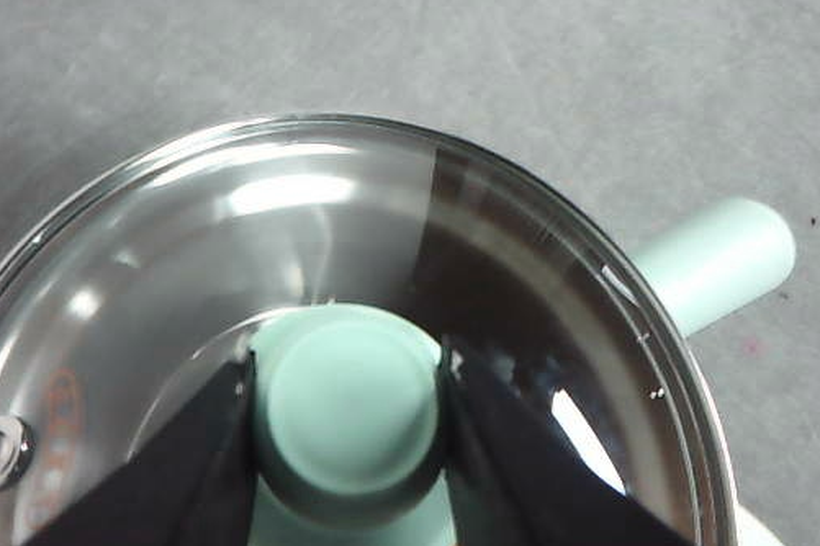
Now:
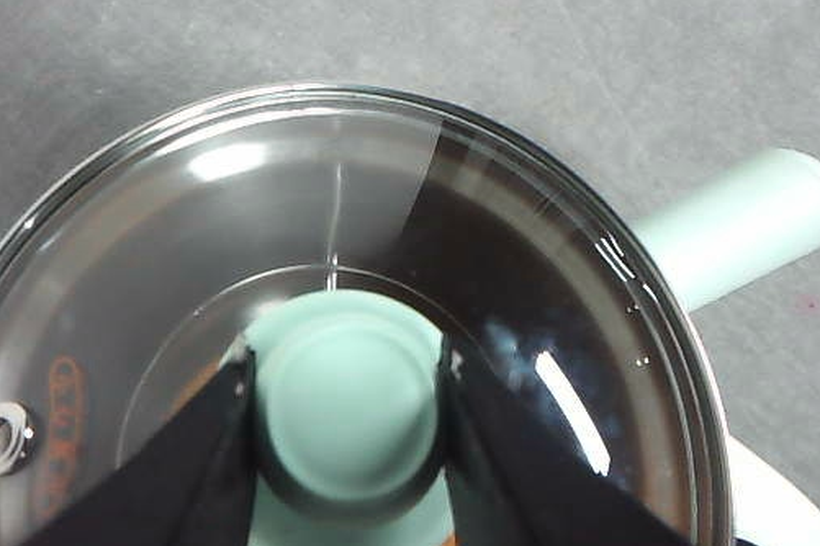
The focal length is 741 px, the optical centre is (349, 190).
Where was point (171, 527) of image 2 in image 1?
on the gripper
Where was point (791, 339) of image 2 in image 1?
[736, 380]
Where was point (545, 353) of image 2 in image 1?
[550, 390]
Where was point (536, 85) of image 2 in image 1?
[494, 141]
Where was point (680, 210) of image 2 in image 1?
[651, 255]
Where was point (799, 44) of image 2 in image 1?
[727, 107]
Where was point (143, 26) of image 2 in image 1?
[112, 77]
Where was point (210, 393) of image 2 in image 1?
on the gripper
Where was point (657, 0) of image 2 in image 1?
[599, 65]
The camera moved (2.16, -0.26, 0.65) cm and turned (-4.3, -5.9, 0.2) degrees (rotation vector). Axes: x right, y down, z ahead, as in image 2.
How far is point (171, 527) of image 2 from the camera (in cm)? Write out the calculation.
In image 1: it moves with the camera, so can't triangulate
Depth by eye ≈ 7.7 cm
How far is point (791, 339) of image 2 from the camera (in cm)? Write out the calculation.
In image 1: (736, 380)
Lens distortion: small
With the camera's turn undone = (736, 380) rotated by (4.3, 5.9, -0.2) degrees = (832, 330)
Shift in x = 832 - 791 = 41 px
Pixels from centre = 832 - 349 = 483 px
Depth = (focal length · move right - pixels from centre · move ahead) / shift = (741 · 2.16 - 483 · 0.65) / 41 = (1600.56 - 313.95) / 41 = 1286.61 / 41 = 31.4 cm
